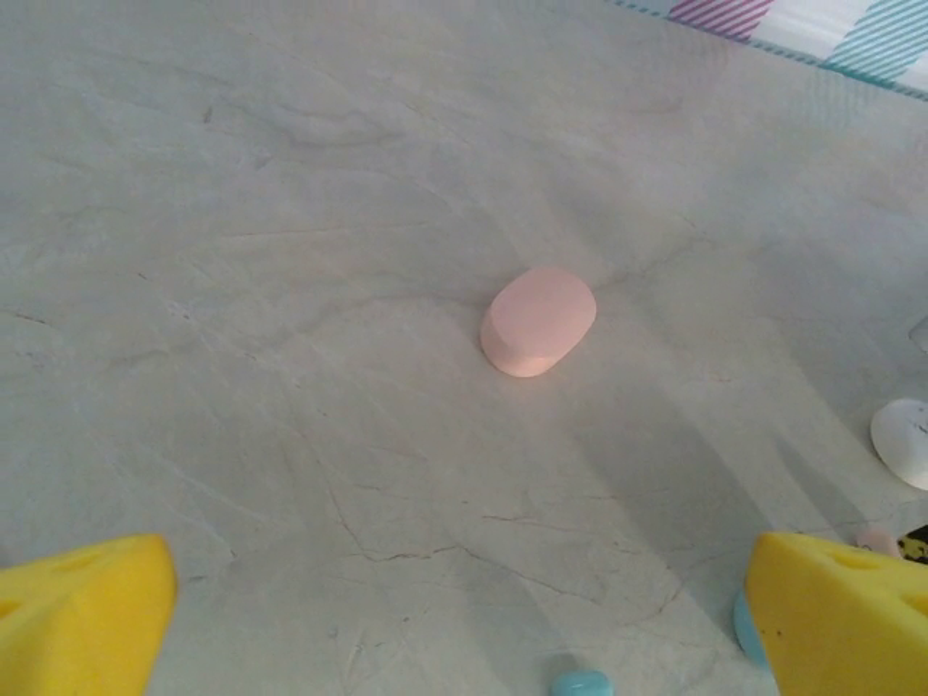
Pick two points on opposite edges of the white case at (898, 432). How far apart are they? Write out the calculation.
Physical span ≈ 4.1 cm
Edge pixels: (898, 399), (898, 477)
Apparent span = 477 - 399 = 78 px
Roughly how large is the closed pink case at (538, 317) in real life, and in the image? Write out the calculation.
Physical span ≈ 6.1 cm
Edge pixels: (491, 364), (579, 277)
Apparent span = √((579 - 491)² + (364 - 277)²) = 124 px
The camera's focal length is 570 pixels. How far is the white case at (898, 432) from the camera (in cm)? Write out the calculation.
Depth = focal length × physical span / apparent span = 570 × 4.1 / 78 = 30.0 cm
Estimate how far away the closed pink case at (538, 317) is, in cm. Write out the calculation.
Depth = focal length × physical span / apparent span = 570 × 6.1 / 124 = 28.0 cm
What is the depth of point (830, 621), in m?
0.076
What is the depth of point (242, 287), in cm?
25.4
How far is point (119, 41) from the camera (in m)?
0.313
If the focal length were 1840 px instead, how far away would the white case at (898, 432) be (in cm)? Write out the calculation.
Depth = focal length × physical span / apparent span = 1840 × 4.1 / 78 = 96.7 cm
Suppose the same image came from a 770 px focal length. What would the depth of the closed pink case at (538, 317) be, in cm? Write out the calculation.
Depth = focal length × physical span / apparent span = 770 × 6.1 / 124 = 37.9 cm
